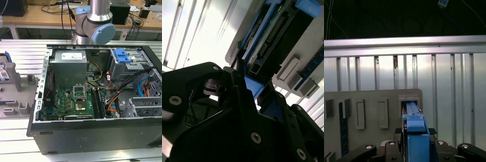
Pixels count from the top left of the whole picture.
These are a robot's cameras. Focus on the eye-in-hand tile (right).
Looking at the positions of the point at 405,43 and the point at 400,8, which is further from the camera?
the point at 400,8

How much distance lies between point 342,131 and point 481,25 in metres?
1.292

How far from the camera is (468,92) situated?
0.931 ft

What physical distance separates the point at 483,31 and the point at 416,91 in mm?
1159

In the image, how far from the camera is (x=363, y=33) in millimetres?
1132

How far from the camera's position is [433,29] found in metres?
1.128

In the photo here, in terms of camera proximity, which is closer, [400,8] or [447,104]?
[447,104]

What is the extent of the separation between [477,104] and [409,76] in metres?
0.159

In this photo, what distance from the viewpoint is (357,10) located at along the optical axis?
1.128 meters

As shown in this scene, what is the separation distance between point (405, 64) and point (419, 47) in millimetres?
47

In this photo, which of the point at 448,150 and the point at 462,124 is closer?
the point at 448,150

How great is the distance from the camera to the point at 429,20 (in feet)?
3.688

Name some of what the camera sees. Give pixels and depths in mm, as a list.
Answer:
- disk [415, 127]: 127 mm

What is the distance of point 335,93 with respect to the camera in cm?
27.5

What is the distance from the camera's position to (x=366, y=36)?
1136mm

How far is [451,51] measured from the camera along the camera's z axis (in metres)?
0.281

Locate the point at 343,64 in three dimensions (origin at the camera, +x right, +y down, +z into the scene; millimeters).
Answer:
(-131, -34, 283)

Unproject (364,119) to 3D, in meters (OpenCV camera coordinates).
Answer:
(-0.081, 0.077, 0.269)
